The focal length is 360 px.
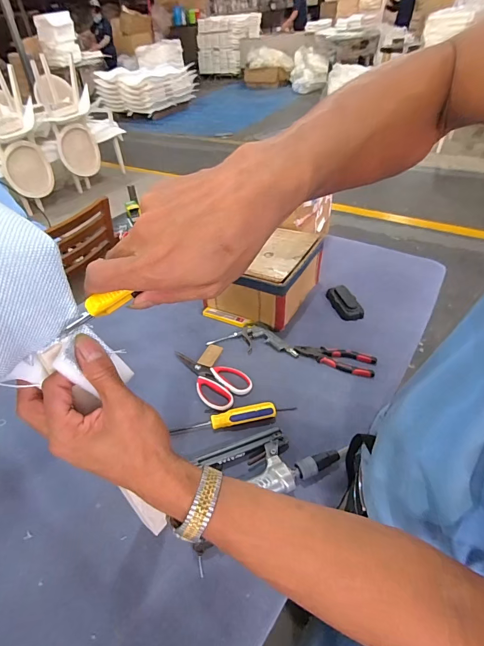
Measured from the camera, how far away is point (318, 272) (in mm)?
932

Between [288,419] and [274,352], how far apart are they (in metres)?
0.16

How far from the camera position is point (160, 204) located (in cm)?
23.3

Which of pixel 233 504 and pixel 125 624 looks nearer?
pixel 233 504

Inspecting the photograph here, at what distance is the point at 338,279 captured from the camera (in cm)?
96.7

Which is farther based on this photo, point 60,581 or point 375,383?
point 375,383

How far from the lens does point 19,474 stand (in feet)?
1.82

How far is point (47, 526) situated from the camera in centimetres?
49.1

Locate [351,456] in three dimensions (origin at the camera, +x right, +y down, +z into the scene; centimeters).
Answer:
(17.4, 21.8, 57.6)

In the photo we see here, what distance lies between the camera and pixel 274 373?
721mm

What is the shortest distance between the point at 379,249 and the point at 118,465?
1.00 m

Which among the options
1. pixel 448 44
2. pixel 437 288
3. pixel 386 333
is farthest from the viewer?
pixel 437 288

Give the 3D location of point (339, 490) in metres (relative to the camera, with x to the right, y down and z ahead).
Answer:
(0.151, 0.265, 0.554)

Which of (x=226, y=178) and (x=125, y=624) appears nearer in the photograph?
(x=226, y=178)

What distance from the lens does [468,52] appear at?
0.989 ft

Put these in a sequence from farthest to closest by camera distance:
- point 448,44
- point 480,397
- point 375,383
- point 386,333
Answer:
point 386,333, point 375,383, point 448,44, point 480,397

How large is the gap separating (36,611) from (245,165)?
0.57 meters

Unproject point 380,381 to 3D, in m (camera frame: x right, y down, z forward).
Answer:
(0.261, 0.115, 0.700)

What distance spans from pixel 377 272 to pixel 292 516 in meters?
0.86

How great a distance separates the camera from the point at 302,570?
237mm

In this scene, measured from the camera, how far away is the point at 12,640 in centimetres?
38.8

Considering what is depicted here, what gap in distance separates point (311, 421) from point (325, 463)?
95mm
